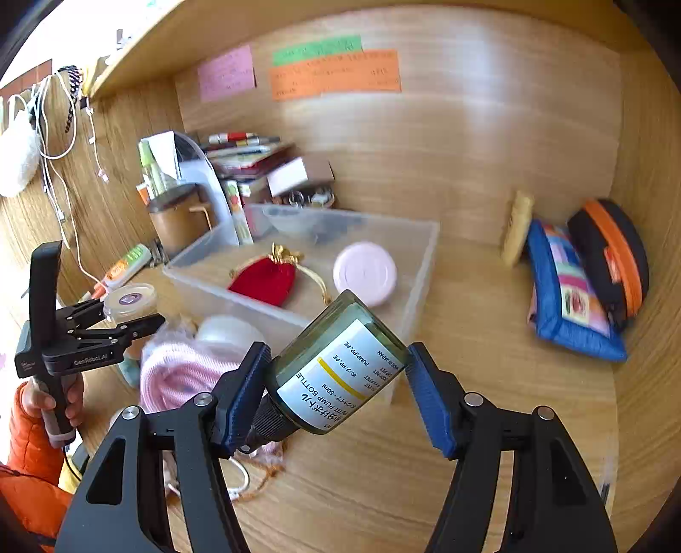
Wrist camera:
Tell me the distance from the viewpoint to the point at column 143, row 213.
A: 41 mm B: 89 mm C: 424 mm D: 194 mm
C

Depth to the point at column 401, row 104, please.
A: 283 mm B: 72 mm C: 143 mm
A

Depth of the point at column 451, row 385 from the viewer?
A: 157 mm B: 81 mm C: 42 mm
B

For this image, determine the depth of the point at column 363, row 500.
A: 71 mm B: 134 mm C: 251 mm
B

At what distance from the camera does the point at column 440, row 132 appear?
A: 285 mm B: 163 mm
A

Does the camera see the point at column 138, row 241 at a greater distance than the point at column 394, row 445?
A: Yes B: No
A

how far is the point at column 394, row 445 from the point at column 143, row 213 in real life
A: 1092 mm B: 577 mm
B

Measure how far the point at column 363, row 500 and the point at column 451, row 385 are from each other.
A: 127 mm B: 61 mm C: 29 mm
A

